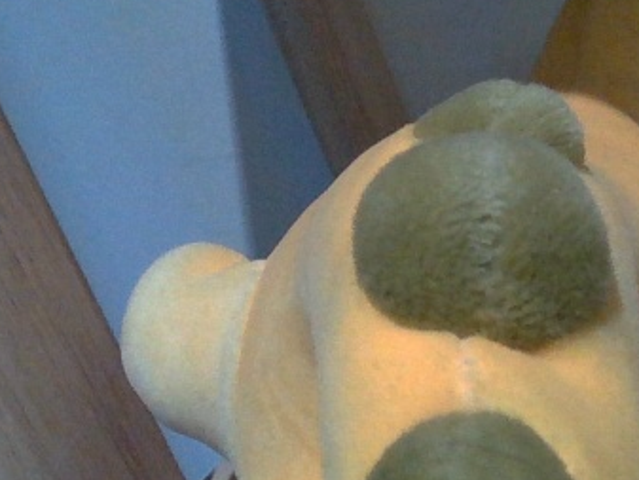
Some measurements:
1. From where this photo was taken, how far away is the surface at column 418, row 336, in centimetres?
6.9 centimetres
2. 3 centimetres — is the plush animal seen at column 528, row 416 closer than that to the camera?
No
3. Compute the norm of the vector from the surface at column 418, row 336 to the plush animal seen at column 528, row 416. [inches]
0.5 inches
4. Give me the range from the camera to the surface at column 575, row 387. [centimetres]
6.7 centimetres
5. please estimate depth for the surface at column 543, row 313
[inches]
2.6 inches
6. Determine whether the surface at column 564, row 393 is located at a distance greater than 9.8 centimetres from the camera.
No
